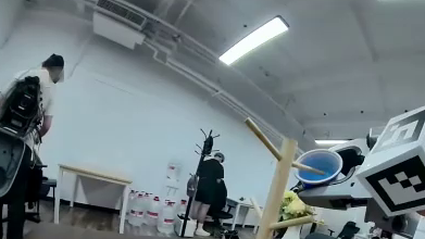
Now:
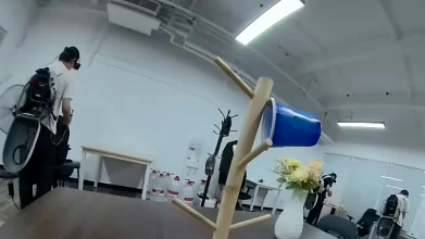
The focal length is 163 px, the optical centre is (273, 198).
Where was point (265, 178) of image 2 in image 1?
[246, 196]
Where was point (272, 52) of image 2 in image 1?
[253, 73]
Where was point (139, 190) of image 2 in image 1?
[117, 211]
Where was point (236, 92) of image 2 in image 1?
[218, 112]
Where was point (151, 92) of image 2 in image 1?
[132, 109]
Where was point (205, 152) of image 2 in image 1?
[187, 172]
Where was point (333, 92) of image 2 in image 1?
[310, 112]
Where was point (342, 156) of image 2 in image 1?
hidden
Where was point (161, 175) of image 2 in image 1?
[140, 195]
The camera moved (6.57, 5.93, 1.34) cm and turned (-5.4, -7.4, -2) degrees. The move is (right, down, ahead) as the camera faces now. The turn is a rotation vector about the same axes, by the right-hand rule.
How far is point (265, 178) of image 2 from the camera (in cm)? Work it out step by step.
Same point in image 1: (246, 196)
Lens distortion: small
With the camera's turn undone = (246, 196) rotated by (5.4, 7.4, 2) degrees = (268, 180)
Parallax in x = 268 − 265 = 3 px, too small to triangulate
Depth ≈ 432.7 cm
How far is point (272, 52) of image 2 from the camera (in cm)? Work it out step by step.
Same point in image 1: (253, 73)
Lens distortion: too large to triangulate
Depth ≈ 286.7 cm
